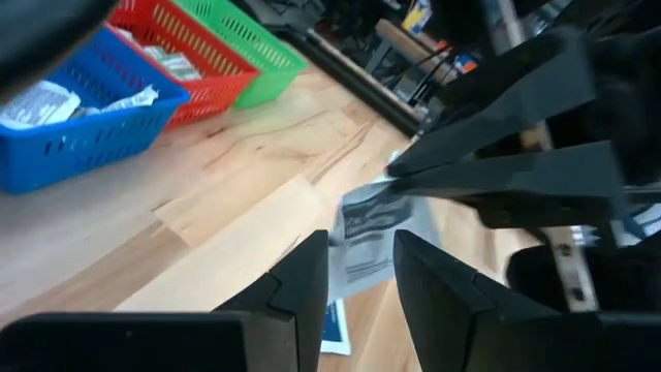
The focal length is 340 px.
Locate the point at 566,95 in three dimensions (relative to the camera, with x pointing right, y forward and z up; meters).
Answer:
(0.085, 0.120, 0.034)

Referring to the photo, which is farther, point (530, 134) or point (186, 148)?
point (186, 148)

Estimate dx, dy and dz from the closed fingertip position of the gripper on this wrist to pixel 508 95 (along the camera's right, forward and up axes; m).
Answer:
(0.054, 0.011, 0.053)

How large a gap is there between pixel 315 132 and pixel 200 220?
224 millimetres

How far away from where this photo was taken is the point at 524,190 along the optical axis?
0.12 meters

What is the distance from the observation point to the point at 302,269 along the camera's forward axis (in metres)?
0.08

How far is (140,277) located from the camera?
187mm

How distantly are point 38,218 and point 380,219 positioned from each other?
0.609ft

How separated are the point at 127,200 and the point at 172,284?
6.7cm

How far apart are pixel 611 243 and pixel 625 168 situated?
0.097 ft

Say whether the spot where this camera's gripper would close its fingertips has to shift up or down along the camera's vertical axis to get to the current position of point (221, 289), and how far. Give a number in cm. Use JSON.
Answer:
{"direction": "down", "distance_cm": 4.4}

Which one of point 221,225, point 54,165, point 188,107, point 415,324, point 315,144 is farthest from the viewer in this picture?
point 315,144

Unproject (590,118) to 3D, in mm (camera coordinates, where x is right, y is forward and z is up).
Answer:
(99, 127, 27)

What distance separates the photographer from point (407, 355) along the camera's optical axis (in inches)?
9.84

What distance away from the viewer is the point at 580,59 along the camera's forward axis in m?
0.12

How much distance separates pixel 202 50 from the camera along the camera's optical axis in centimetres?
33.8

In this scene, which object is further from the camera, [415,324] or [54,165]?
[54,165]

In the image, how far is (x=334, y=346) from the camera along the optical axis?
22.2 centimetres

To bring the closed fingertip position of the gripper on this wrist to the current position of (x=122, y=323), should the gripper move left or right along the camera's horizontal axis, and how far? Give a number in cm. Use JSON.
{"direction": "left", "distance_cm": 3.2}

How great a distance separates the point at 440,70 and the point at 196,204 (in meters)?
1.69

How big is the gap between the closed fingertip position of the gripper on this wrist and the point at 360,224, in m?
0.02

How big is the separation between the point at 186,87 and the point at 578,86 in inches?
9.30

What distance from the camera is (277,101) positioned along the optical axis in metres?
0.43

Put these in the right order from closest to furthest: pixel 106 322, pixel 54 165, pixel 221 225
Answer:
pixel 106 322 < pixel 54 165 < pixel 221 225

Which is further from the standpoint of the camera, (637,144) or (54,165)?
(54,165)

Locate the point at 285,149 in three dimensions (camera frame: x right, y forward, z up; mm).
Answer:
(-51, 363, 43)

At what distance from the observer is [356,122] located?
0.53 meters
